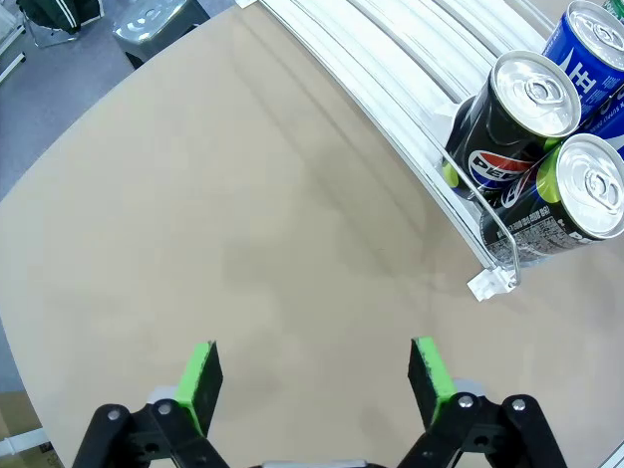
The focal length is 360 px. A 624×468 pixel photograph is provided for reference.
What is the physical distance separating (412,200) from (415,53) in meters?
0.138

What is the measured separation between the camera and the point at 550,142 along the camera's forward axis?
0.465 feet

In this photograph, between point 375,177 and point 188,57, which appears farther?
point 188,57

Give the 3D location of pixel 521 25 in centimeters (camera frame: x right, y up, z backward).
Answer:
(21.4, 21.4, -27.7)

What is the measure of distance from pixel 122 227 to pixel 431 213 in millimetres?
264

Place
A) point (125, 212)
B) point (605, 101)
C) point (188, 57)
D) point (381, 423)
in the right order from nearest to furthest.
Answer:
point (605, 101), point (381, 423), point (125, 212), point (188, 57)

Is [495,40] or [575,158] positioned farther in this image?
[495,40]

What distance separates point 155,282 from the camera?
0.916 ft

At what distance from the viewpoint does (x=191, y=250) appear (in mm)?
280

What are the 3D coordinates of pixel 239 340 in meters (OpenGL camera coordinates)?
(-0.055, -0.081, -0.262)

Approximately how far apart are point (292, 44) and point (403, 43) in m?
0.103

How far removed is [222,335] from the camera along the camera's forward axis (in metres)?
0.265

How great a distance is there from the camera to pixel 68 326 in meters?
0.282

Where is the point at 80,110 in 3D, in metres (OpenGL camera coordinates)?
(-1.135, 0.607, -1.425)

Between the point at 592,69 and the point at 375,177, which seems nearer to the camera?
the point at 592,69

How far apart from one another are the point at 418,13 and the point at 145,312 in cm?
37.1

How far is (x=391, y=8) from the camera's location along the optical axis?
0.296 metres

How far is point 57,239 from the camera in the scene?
0.302 m

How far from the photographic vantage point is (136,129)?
0.311 metres

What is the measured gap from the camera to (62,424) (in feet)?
0.868

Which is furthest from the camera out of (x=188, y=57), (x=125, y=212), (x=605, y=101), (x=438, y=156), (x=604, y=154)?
(x=188, y=57)

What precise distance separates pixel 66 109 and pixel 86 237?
1666 millimetres

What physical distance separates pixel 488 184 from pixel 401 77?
0.133 meters
